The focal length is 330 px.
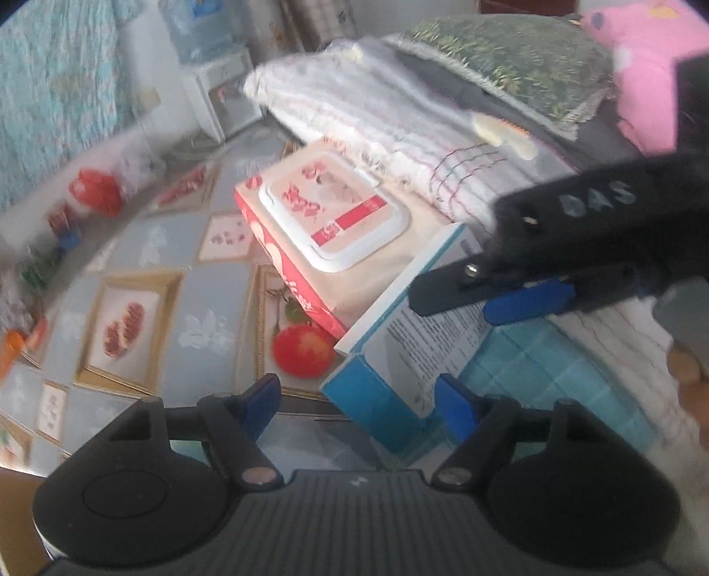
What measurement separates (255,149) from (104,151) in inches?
51.01

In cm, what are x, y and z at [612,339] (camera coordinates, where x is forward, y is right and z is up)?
(16.8, 16.3, -2.3)

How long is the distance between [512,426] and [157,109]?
1676mm

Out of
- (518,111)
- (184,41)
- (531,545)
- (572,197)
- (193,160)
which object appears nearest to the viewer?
(531,545)

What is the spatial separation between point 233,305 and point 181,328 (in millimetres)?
54

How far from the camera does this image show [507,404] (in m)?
0.10

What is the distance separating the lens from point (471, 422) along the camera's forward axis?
10.3 centimetres

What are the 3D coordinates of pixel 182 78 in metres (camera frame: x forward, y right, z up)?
(1.046, -0.758, 0.974)

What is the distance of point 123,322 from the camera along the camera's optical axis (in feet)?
0.90

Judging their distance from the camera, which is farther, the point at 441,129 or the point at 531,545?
the point at 441,129

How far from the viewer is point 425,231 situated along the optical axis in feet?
0.72

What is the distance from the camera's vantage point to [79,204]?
1.10 m

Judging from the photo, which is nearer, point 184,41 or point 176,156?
point 184,41

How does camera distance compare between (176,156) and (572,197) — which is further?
(176,156)

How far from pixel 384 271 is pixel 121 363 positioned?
0.838 feet

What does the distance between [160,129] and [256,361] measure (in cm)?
153.4

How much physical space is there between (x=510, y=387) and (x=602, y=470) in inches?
5.57

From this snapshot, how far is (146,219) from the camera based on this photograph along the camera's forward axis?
34.4 centimetres

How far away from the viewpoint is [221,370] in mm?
240

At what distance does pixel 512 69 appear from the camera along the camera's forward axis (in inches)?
11.80

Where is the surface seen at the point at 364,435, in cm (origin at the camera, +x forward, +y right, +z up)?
(20.7, 0.4, -8.6)

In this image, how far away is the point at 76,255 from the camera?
3.490 feet

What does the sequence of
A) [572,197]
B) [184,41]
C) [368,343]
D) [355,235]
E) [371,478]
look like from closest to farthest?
[371,478] → [572,197] → [368,343] → [355,235] → [184,41]
